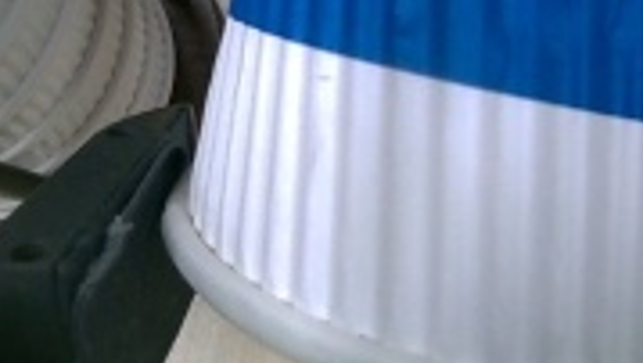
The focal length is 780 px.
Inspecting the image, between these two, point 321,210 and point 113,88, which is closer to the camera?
point 321,210

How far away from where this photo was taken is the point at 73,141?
179mm

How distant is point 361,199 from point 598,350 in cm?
2.6

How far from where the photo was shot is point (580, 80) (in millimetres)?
59

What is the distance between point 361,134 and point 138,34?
0.138 metres

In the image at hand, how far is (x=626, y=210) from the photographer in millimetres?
62

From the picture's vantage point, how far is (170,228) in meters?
0.083

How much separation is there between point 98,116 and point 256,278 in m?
0.121

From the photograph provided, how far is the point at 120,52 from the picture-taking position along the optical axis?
18.1 cm

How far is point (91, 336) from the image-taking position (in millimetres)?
73

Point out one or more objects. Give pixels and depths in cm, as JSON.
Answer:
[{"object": "cup", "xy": [540, 30], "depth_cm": 5.9}]

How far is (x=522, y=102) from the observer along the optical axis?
60 millimetres

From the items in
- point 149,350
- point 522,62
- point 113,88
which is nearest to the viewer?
point 522,62

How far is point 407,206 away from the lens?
0.209 feet

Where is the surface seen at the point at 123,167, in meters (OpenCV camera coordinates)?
(-0.021, -0.002, 0.086)

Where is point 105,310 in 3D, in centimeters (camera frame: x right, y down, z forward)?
(-1.9, 1.2, 7.5)

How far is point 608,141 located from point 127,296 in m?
0.048

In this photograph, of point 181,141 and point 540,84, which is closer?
point 540,84
